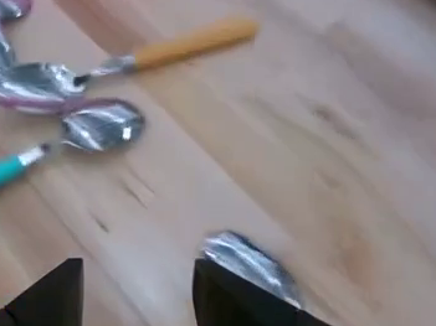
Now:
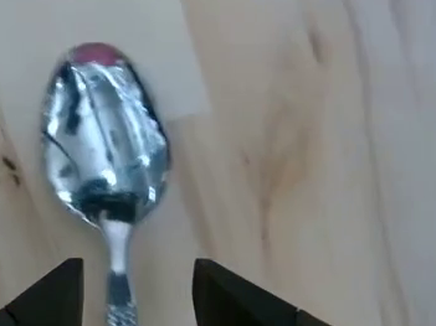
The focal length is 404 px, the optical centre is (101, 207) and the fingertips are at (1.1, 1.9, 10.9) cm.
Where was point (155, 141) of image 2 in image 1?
[271, 265]
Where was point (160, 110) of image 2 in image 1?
[257, 243]
